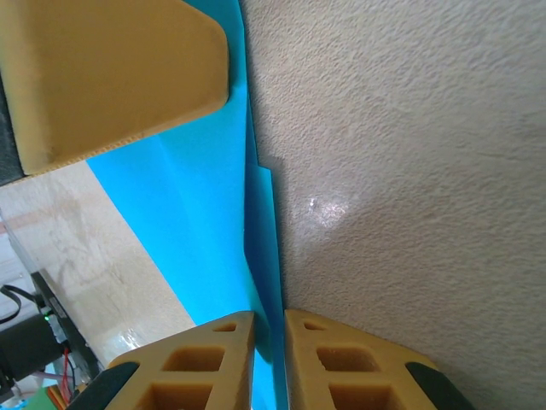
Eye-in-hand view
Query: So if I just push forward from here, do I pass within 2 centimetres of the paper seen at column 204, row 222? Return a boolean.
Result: false
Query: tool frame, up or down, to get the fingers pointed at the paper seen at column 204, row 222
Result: up
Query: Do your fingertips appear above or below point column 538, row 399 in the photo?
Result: above
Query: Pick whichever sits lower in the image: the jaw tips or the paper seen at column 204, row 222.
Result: the jaw tips
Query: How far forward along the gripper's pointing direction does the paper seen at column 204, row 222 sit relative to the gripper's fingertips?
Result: about 1.6 centimetres
